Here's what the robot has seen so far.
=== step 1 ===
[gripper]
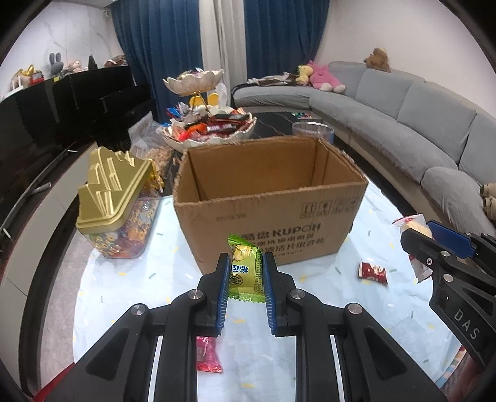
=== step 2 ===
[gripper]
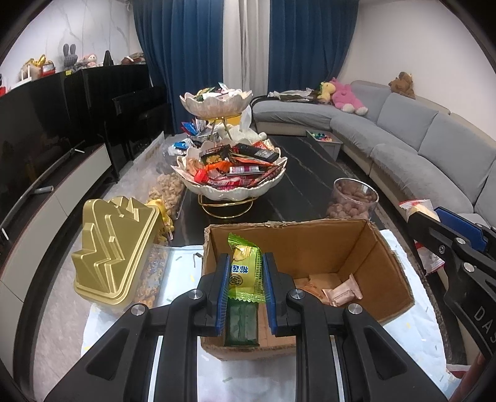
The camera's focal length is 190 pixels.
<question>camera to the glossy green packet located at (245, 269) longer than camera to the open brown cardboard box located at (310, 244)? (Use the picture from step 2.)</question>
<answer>No</answer>
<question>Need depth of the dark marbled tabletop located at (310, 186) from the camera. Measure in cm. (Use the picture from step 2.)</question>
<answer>Around 57.7 centimeters</answer>
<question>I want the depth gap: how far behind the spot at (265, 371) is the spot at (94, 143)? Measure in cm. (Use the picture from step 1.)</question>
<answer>Around 98.3 centimeters</answer>
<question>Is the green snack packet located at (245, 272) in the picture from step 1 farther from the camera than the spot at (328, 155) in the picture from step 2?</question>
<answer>No</answer>
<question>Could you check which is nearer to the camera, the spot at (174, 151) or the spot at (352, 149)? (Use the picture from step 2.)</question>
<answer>The spot at (174, 151)</answer>
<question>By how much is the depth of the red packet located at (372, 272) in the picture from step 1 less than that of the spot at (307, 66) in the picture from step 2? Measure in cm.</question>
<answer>163.4 centimeters</answer>
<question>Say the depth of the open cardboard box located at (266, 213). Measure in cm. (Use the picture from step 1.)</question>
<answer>Around 20.4 centimeters</answer>
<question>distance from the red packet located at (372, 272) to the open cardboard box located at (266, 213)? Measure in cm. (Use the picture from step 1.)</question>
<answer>Around 20.7 centimeters</answer>
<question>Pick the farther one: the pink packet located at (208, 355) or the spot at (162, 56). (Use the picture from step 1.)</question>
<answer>The spot at (162, 56)</answer>
